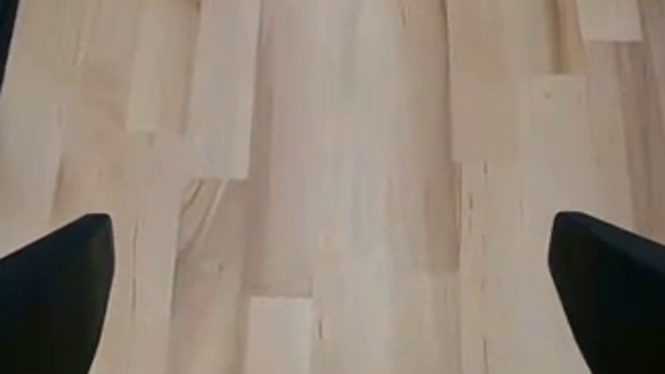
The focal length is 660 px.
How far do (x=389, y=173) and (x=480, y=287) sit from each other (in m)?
0.093

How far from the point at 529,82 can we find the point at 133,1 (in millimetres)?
304

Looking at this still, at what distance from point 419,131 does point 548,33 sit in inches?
4.71

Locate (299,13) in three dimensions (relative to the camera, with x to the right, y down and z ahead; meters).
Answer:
(-0.025, -0.132, 0.488)

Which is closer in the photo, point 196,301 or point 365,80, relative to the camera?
point 196,301

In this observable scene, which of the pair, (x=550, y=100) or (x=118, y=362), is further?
(x=550, y=100)

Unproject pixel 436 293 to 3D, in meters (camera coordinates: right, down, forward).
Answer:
(0.065, 0.067, 0.436)

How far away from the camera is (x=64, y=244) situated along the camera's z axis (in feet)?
0.293

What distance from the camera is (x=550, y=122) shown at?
0.463m

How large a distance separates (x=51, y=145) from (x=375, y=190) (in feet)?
0.775

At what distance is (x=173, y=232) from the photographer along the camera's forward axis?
1.472 feet

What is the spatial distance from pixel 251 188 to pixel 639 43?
0.292 m

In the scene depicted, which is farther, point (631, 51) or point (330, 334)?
point (631, 51)

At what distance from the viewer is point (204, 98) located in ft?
1.552

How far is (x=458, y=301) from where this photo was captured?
1.424ft

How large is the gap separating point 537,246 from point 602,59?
0.472 ft

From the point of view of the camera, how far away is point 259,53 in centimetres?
48.1

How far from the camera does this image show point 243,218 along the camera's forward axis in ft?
1.477

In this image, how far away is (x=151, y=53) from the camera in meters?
0.483

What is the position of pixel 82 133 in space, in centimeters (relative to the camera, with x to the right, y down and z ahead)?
(-18.4, -3.9, 46.8)

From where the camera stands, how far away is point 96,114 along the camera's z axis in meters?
0.472
